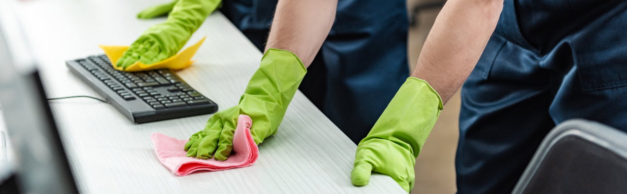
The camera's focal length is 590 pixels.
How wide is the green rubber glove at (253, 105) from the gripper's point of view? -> I'd estimate 0.10 meters.
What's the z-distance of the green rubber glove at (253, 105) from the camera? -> That's 1.22 meters.
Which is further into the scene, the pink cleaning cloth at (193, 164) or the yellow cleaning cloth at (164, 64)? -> The yellow cleaning cloth is the more distant one.
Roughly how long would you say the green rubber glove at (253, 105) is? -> 0.29 meters or so.
